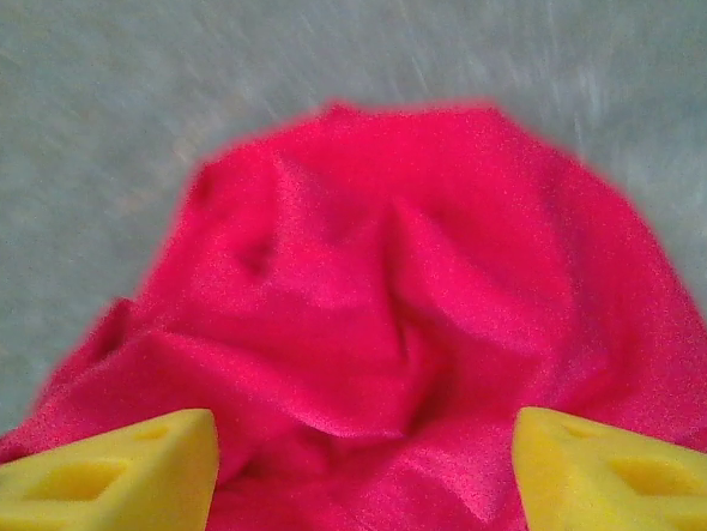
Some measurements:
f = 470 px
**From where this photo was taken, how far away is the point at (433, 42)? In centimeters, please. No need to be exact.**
That's 28 centimeters.

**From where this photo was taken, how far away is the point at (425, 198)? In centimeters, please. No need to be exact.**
That's 25 centimeters.

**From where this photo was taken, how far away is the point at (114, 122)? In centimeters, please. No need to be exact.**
That's 42 centimeters.

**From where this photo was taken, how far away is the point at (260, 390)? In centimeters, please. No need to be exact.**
That's 24 centimeters.

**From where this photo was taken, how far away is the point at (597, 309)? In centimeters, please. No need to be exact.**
That's 21 centimeters.

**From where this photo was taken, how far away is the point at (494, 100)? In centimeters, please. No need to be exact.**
That's 26 centimeters.

